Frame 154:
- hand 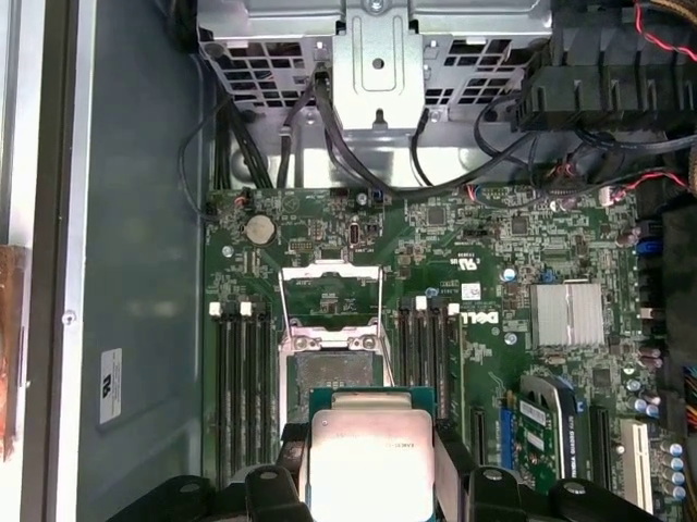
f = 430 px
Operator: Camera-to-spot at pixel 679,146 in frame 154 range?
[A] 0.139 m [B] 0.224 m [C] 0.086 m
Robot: B
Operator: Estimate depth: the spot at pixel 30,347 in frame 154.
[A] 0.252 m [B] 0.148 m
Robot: B
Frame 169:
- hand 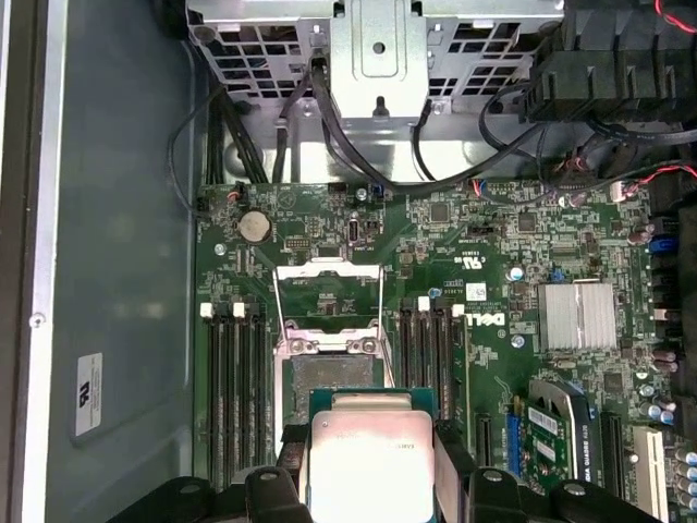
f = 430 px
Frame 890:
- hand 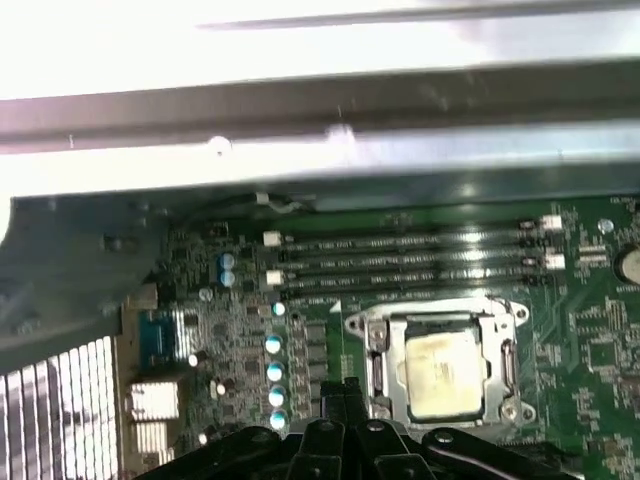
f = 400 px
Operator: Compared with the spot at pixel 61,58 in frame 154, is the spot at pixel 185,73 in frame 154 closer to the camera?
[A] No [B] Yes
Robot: A
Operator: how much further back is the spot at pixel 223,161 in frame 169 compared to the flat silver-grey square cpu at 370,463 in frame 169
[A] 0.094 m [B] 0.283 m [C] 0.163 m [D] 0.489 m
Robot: C
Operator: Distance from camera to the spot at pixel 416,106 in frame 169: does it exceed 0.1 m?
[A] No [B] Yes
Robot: B
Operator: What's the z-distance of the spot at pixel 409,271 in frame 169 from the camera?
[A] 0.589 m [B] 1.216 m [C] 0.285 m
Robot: C
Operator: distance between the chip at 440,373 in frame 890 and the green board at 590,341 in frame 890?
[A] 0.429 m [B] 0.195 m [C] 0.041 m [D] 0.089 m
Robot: D
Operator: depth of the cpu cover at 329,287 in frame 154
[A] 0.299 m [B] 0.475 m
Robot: A
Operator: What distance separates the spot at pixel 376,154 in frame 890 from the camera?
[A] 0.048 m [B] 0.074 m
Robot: B
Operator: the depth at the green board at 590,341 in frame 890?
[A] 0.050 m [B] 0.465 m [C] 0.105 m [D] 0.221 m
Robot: D
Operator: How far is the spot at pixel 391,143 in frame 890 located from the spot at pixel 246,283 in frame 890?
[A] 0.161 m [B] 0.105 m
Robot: A
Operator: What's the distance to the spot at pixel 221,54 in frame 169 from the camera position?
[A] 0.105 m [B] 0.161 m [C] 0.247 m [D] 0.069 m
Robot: C
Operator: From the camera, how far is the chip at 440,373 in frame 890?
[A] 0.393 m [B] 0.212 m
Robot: B
